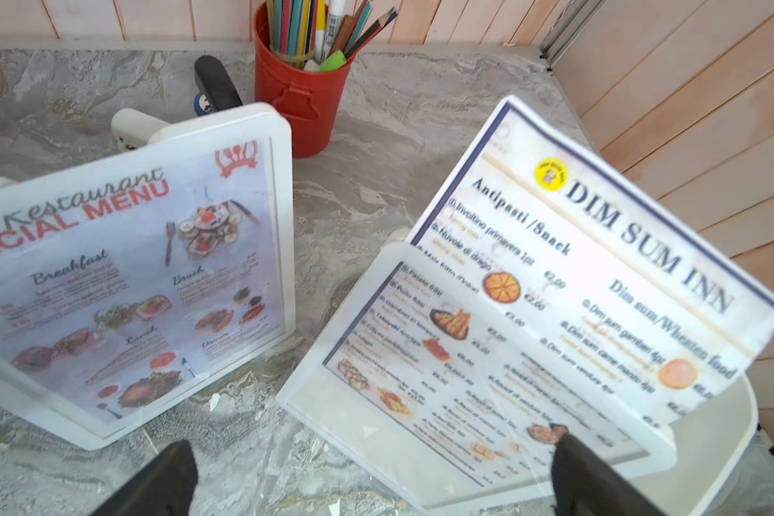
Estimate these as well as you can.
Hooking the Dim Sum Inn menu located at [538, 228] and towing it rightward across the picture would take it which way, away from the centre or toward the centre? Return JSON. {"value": "away from the centre"}
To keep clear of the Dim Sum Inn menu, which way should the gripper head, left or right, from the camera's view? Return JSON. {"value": "left"}
